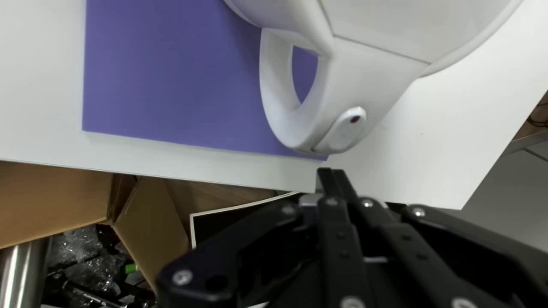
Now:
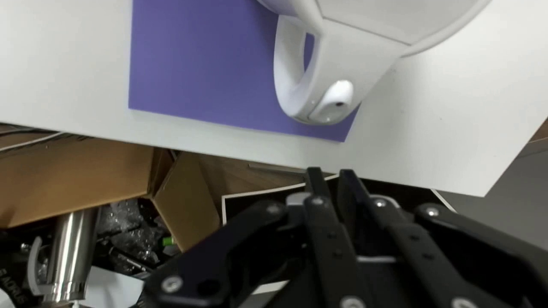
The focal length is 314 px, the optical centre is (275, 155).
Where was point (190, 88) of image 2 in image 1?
[157, 106]
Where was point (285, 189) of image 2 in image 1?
[257, 204]
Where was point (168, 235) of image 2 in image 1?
[130, 262]
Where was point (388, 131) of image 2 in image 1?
[370, 148]
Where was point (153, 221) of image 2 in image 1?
[114, 248]
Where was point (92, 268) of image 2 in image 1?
[42, 306]
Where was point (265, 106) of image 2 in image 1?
[242, 125]
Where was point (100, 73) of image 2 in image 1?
[46, 90]
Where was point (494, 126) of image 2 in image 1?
[471, 140]
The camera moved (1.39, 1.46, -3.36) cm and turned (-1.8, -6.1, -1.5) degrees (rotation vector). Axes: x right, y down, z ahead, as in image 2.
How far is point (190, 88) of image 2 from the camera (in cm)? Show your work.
In image 1: (157, 106)
Lens distortion: small
Corrected for the turn = (157, 106) rotated by (1.8, 6.1, 1.5) degrees = (195, 95)
Disparity in y = 95 - 88 = 7 px, too small to triangulate
Depth by eye ≈ 33.4 cm
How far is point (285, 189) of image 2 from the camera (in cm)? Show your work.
In image 1: (257, 204)
Lens distortion: small
Corrected for the turn = (257, 204) rotated by (1.8, 6.1, 1.5) degrees = (289, 194)
Disparity in y = 194 - 189 = 5 px, too small to triangulate
Depth by eye ≈ 124.1 cm
